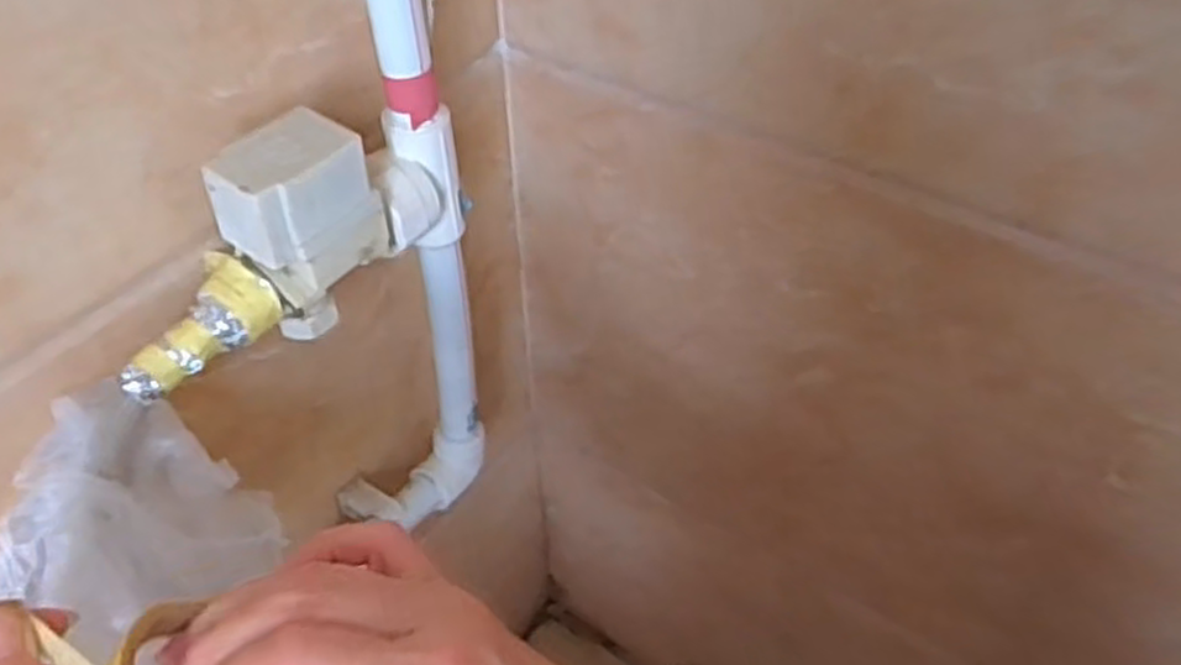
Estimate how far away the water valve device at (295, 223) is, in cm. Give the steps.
Edge pixels: (225, 146), (337, 322)
Real size ≈ 7.9 cm
Size in pixels = √((337 - 225)² + (322 - 146)²) = 209 px
Focal length ≈ 940 px
Distance = focal length · real size / size in pixels = 940 · 7.9 / 209 = 35.5 cm
